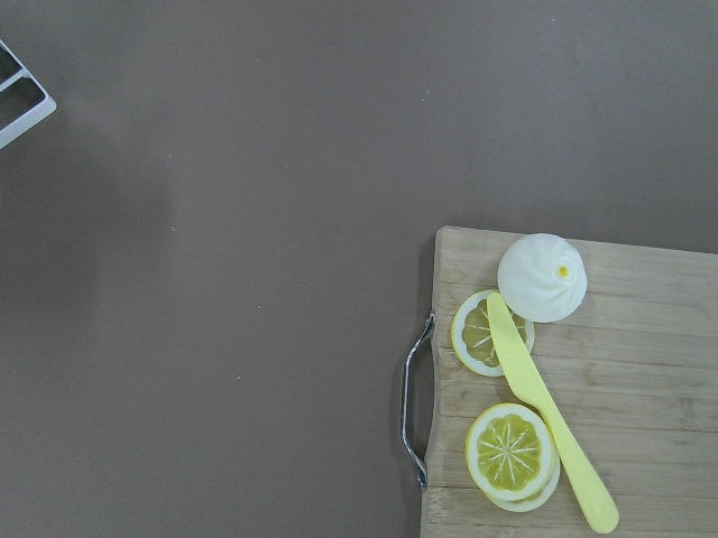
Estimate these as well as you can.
Judging by eye, the point at (340, 395) is 354 millimetres from the camera.
The point at (20, 321) lies at a distance from the point at (468, 348) of about 293 millimetres.
The camera sees the point at (260, 404) at a depth of 346 millimetres.
Looking through the camera, the point at (405, 173) is about 387 millimetres away.
The camera depth at the point at (263, 495) is 337 millimetres.
